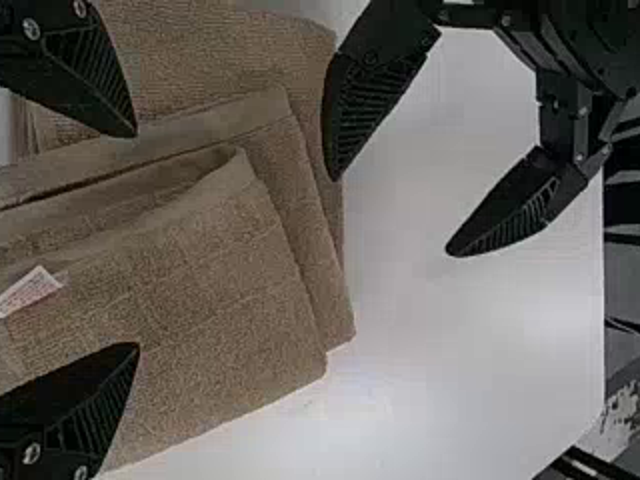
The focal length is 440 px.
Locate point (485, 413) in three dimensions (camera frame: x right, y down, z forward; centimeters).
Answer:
(16.1, 16.9, 42.8)

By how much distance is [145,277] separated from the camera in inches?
8.43

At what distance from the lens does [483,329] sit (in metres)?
0.412

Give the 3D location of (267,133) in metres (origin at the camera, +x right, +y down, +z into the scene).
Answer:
(-0.030, -0.061, 0.246)

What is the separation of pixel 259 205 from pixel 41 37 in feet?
0.400

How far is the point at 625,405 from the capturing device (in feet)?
8.281

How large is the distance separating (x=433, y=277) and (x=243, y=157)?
0.708 feet

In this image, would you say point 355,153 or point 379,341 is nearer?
point 355,153

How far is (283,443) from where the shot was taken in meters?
0.307

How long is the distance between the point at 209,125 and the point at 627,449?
10.743 ft

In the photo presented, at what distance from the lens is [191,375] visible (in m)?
0.226

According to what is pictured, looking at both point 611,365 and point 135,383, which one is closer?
point 135,383

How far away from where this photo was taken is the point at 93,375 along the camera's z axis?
0.155 m

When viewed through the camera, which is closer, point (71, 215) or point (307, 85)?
point (71, 215)

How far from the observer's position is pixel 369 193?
1.062 ft

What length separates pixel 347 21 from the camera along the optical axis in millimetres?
299

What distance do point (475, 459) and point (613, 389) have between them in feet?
8.358

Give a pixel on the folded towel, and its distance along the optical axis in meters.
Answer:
(177, 301), 0.221 meters
